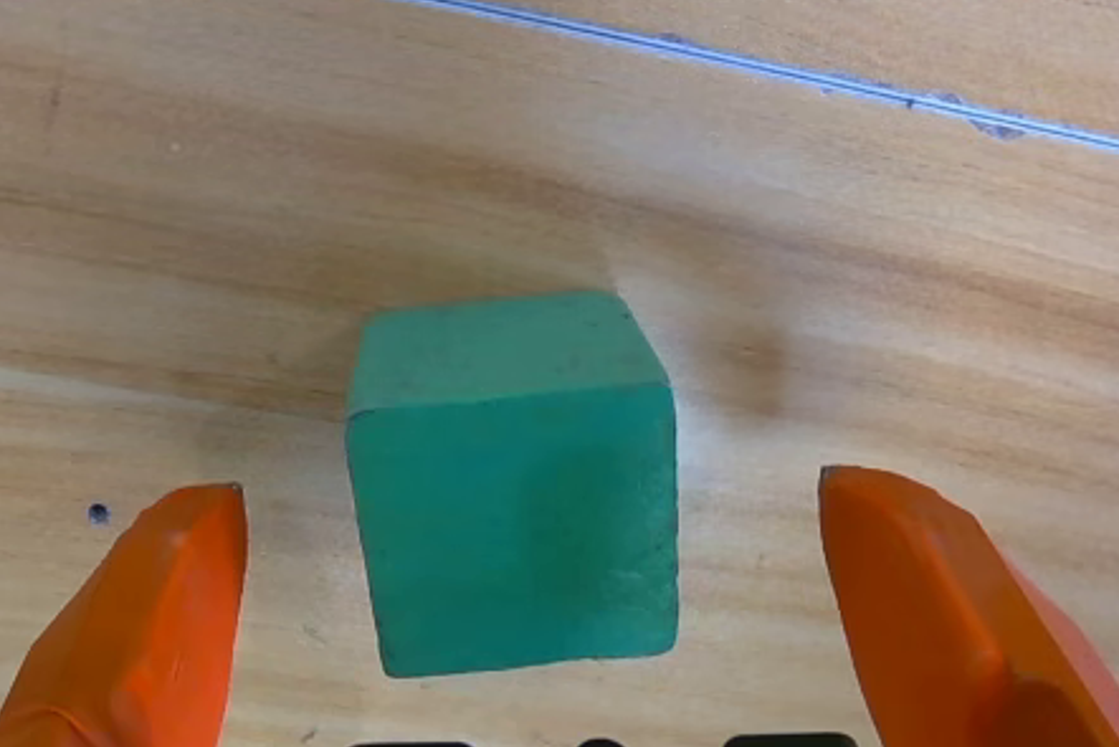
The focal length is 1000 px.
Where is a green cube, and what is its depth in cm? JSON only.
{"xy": [512, 462], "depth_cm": 12.2}
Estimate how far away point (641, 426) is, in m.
0.121
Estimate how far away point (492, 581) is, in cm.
12.9
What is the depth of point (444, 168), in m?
0.146
